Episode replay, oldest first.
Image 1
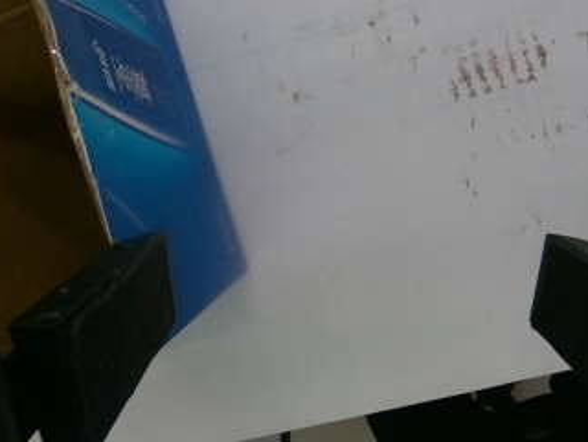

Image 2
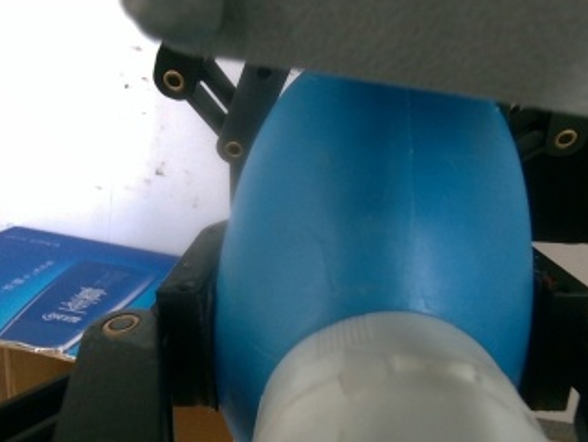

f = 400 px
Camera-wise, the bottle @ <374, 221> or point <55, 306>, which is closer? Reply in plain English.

It looks like the bottle @ <374, 221> is nearer.

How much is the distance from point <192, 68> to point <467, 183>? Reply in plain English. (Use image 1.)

Roughly 22.7 cm in a straight line.

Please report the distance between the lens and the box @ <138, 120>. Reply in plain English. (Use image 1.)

20.2 cm.

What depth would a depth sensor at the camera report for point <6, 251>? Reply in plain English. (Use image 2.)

It's 33.2 cm away.

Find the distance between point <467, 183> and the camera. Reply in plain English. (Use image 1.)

Its depth is about 29.5 cm.

